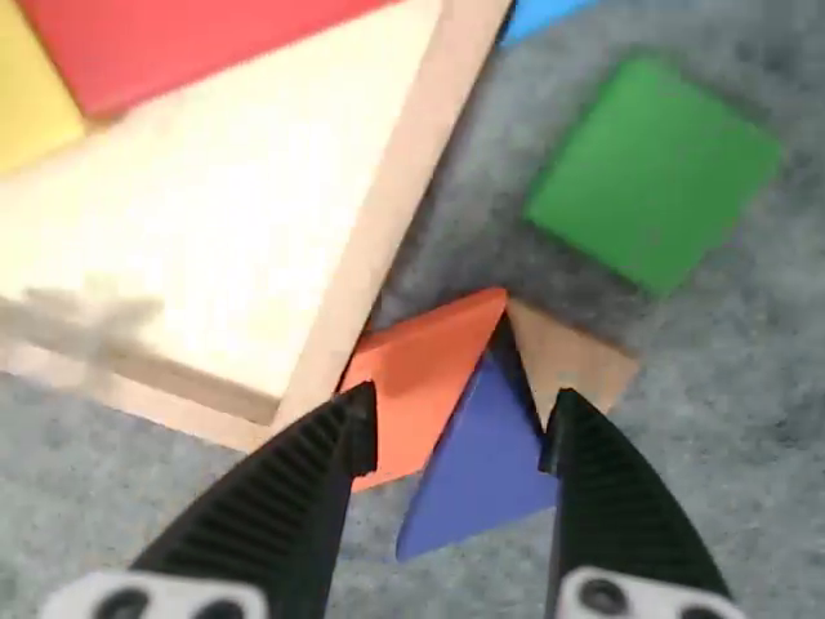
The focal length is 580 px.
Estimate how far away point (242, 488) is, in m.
0.09
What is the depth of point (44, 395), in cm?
14.4
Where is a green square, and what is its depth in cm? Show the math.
Location: (646, 186)
Endpoints: (577, 125), (723, 231)
Size in pixels = sqrt((723 - 577)^2 + (231 - 125)^2) = 180 px
Physical size: about 3.5 cm
Depth = focal length * physical size / size in pixels = 580 * 3.5 / 180 = 11.3 cm
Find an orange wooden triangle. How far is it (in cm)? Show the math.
Location: (419, 361)
Endpoints: (356, 352), (455, 404)
Size in pixels = sqrt((455 - 356)^2 + (404 - 352)^2) = 112 px
Physical size: about 2.6 cm
Depth = focal length * physical size / size in pixels = 580 * 2.6 / 112 = 13.5 cm
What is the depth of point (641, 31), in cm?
10.7
